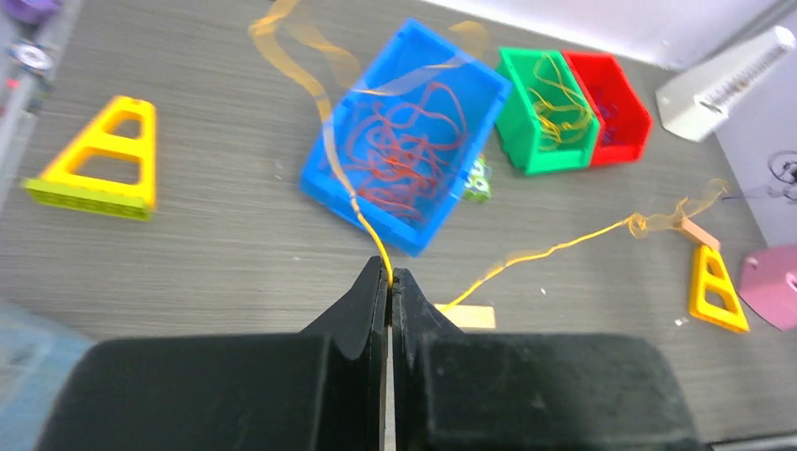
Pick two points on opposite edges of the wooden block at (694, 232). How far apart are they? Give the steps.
Real size ≈ 7.6 cm
Edges: (681, 223), (719, 250)
Size in the image = √((719 − 681)² + (250 − 223)²) = 47 px
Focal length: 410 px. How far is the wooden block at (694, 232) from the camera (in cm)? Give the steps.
Depth = focal length × real size ÷ size in the image = 410 × 7.6 ÷ 47 = 66.3 cm
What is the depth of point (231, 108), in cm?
49.0
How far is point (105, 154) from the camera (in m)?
0.413
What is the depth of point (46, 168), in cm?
39.5
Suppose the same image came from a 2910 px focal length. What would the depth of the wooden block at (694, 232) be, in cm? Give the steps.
Depth = focal length × real size ÷ size in the image = 2910 × 7.6 ÷ 47 = 470.6 cm
